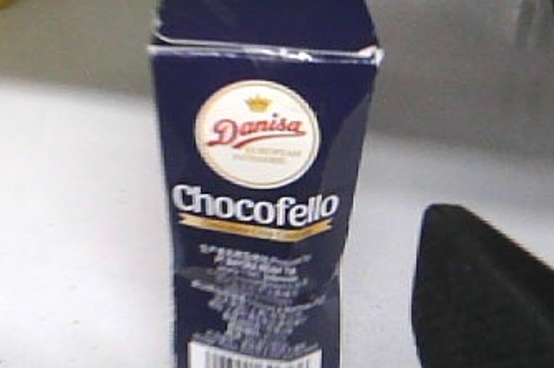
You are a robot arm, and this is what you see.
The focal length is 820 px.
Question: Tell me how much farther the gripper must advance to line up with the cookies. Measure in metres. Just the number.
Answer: 0.044

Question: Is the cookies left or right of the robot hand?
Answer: right

